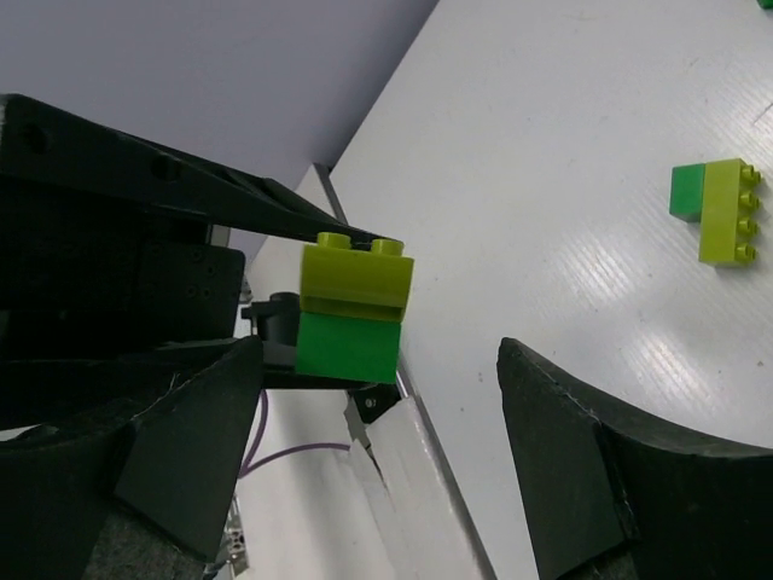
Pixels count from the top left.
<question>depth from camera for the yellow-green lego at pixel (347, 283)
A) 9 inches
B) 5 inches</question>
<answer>B</answer>
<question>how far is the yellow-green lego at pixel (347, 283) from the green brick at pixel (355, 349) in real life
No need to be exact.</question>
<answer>1 inch</answer>
